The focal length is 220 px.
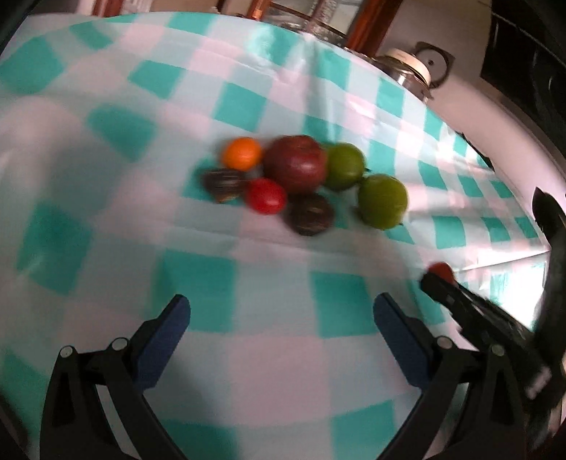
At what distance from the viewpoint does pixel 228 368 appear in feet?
0.35

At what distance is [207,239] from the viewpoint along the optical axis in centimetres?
16.2

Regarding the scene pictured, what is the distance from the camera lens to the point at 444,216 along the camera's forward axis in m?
0.29

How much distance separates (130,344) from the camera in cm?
6.1

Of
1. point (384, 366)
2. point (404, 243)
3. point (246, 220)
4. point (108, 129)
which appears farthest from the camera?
point (404, 243)

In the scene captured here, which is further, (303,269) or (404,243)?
(404,243)

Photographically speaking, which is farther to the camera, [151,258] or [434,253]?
[434,253]

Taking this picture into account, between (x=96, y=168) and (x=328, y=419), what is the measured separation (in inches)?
8.82

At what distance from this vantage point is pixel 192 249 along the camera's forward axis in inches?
5.99

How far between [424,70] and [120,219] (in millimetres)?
1131

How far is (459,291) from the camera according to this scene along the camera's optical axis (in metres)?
0.12

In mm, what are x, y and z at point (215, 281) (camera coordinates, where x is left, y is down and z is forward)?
(45, 34, 142)

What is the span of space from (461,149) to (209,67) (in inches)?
19.38

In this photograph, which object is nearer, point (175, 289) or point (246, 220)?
point (175, 289)

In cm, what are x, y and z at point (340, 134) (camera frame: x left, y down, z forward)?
(-7.8, -13.0, 27.8)

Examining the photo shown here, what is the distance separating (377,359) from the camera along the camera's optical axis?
0.14 m

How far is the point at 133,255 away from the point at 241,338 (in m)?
0.09

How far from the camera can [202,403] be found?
3.46 inches

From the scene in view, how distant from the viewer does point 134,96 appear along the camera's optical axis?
0.500ft

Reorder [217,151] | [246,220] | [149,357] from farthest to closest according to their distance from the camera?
1. [217,151]
2. [246,220]
3. [149,357]

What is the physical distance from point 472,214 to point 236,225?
0.38 meters

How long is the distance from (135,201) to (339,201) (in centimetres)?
21.5

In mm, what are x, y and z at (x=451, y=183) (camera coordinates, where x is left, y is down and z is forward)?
(-314, -89, 324)
